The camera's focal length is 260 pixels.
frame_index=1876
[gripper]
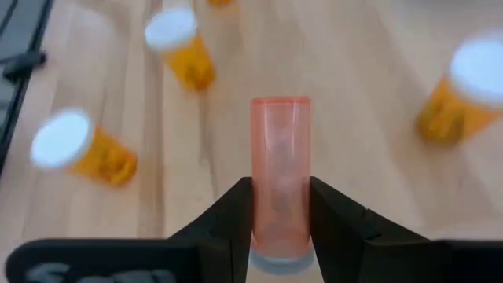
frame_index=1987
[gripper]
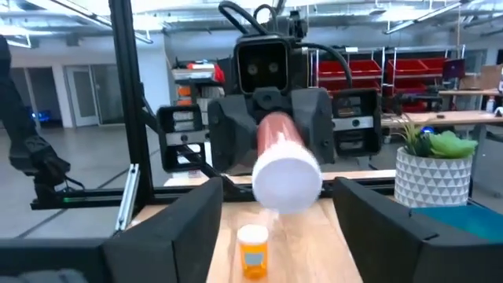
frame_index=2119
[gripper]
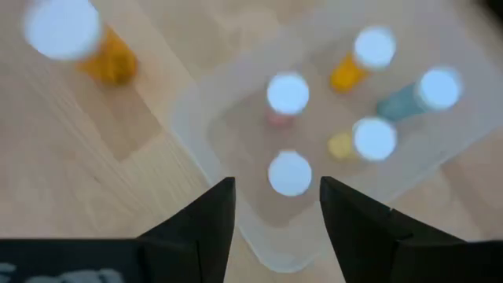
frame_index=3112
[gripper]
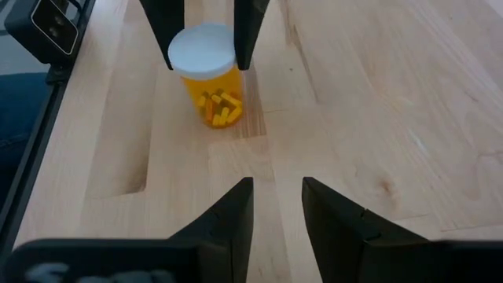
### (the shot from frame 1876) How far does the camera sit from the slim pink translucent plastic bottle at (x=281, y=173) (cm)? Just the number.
8.9

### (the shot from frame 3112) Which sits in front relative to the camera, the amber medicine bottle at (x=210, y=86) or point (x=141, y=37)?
amber medicine bottle at (x=210, y=86)

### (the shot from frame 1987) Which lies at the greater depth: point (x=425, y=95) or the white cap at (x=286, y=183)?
point (x=425, y=95)

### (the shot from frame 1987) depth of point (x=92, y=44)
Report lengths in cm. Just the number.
473.3

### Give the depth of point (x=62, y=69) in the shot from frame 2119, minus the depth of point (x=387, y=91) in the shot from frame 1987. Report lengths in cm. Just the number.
-383.0

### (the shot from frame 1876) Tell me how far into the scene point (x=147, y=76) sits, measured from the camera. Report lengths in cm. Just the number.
28.4

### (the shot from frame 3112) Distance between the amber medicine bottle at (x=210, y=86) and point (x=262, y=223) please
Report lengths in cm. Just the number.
9.4

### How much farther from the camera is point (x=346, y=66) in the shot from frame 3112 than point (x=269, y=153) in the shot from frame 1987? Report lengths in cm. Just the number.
13.1

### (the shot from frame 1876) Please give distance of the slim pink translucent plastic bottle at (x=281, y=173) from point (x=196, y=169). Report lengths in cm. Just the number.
14.6

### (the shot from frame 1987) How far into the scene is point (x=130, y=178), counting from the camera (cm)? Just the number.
58.1

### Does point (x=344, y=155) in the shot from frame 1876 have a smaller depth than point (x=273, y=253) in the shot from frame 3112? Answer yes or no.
no

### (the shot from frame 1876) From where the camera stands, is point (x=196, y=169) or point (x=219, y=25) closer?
point (x=196, y=169)

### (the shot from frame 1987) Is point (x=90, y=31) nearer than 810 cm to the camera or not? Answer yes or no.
yes

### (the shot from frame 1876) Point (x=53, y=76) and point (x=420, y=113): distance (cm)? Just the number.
40.7

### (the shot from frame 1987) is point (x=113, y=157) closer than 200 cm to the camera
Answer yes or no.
no

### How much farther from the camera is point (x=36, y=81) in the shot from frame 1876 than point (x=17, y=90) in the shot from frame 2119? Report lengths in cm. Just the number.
10.1

